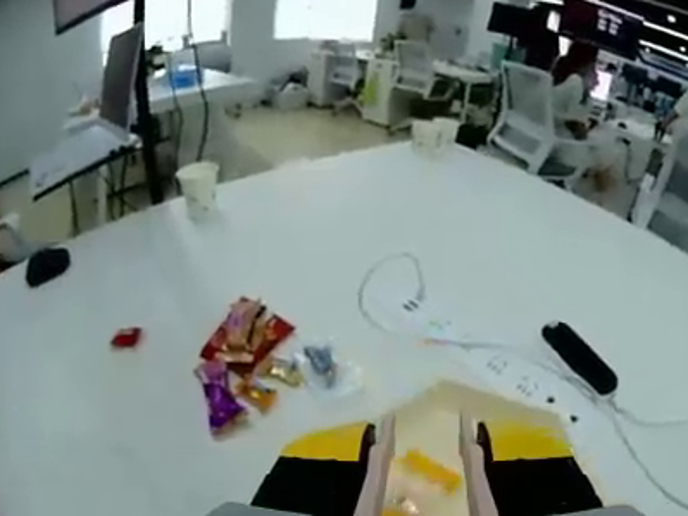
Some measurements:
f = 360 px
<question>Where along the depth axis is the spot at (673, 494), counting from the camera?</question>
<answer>7.3 inches</answer>
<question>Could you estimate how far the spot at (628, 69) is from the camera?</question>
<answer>145.1 inches</answer>
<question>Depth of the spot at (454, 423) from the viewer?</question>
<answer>11.7 inches</answer>
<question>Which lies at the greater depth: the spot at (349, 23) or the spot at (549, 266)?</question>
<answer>The spot at (349, 23)</answer>
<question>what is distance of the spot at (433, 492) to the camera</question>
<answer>9.5 inches</answer>
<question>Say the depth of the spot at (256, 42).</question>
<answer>160.0 inches</answer>
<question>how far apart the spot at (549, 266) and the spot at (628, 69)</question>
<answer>225.3 inches</answer>
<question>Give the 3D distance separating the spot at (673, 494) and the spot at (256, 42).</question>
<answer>202.1 inches</answer>
